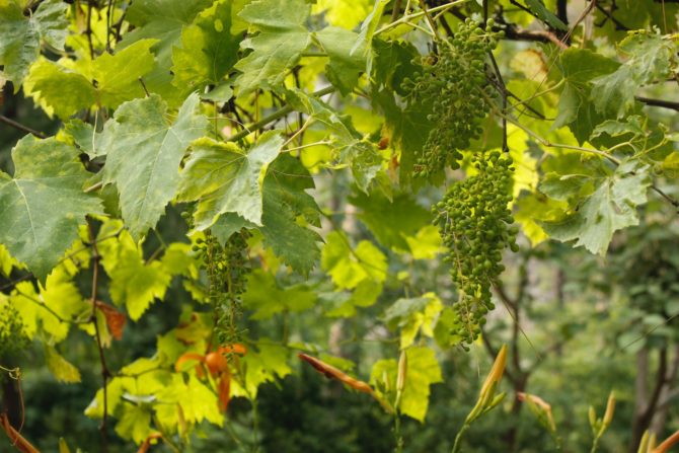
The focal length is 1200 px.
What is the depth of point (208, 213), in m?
1.033
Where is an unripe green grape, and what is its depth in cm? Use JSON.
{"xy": [477, 236], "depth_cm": 108.1}
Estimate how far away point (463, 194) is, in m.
1.099
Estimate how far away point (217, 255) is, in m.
1.149
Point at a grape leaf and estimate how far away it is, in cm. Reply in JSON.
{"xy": [148, 156], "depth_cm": 107.1}
